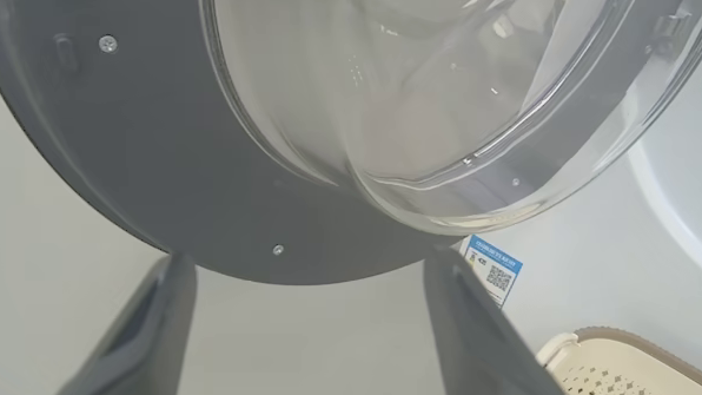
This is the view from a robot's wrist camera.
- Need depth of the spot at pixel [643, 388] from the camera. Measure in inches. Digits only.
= 23.6
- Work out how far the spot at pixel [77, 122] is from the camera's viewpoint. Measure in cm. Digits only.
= 25.0
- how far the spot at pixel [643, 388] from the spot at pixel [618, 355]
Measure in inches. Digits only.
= 1.6
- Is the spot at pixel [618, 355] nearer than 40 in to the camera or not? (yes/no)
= yes
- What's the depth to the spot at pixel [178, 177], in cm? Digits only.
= 29.1
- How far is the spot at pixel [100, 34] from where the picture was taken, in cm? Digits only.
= 23.2
